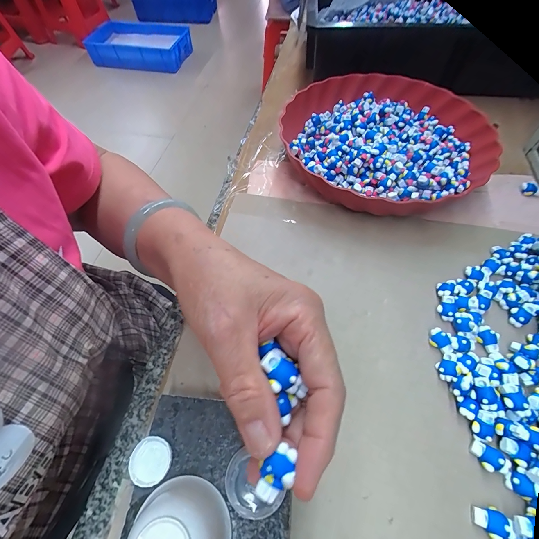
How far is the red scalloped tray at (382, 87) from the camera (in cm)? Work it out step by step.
Opposite edges: (284, 144), (501, 144)
Real size ≈ 27.3 cm
Size in the image = 501 - 284 = 217 px
Focal length ≈ 290 px
Depth = focal length · real size / size in the image = 290 · 27.3 / 217 = 36.5 cm
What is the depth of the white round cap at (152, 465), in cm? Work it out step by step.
Opposite edges: (149, 435), (149, 487)
Real size ≈ 3.4 cm
Size in the image = 487 - 435 = 52 px
Depth = focal length · real size / size in the image = 290 · 3.4 / 52 = 19.0 cm
